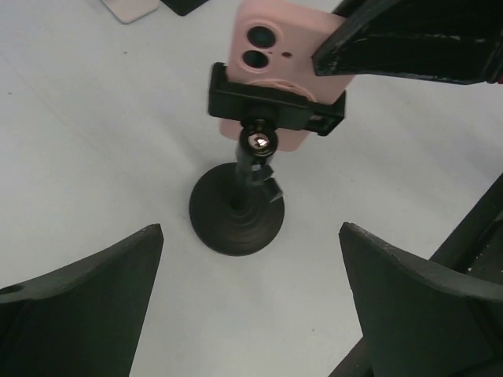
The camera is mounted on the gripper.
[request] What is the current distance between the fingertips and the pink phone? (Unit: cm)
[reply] Roughly 10.1 cm.
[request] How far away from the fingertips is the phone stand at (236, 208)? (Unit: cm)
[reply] Roughly 19.9 cm.
